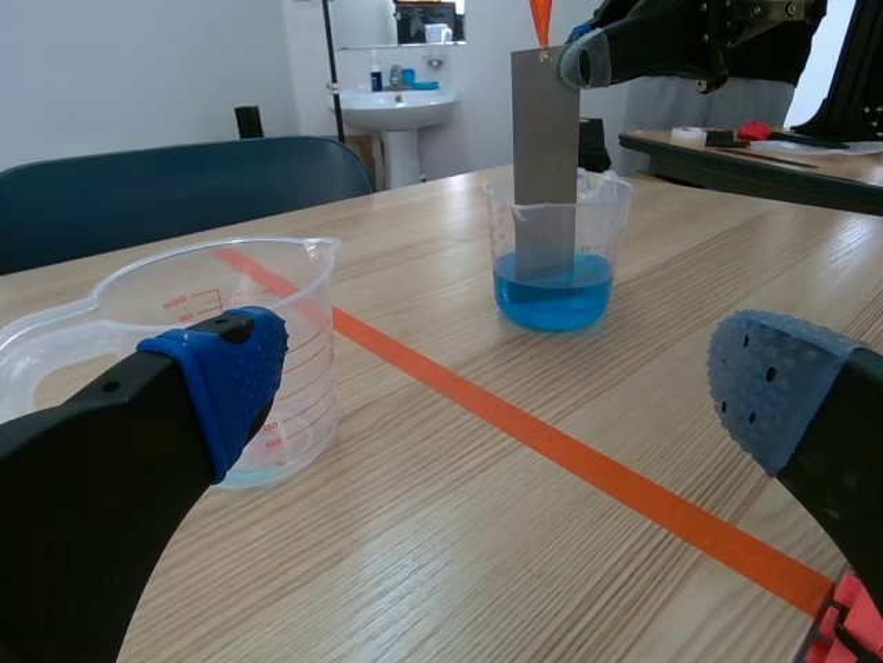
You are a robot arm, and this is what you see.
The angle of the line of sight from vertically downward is 63°.
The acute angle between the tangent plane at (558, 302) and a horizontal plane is 85°.
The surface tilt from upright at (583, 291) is 2°.
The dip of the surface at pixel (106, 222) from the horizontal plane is 60°.
